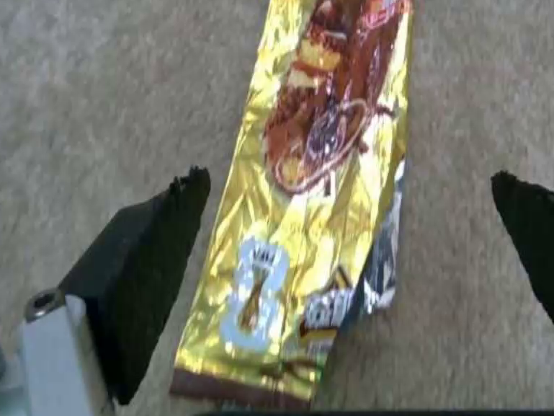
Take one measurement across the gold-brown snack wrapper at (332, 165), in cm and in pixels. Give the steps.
True size ~ 6.7 cm
Opposite edges: (237, 141), (393, 181)
Size in pixels = sqrt((393 - 237)**2 + (181 - 141)**2) = 161 px
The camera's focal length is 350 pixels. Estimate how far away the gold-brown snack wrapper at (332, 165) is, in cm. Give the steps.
Distance from the camera = focal length * true size / size in pixels = 350 * 6.7 / 161 = 14.6 cm
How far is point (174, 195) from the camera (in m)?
0.10
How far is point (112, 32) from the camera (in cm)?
16.9
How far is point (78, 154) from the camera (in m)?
0.15
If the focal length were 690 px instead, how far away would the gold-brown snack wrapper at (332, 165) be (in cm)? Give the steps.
Distance from the camera = focal length * true size / size in pixels = 690 * 6.7 / 161 = 28.7 cm
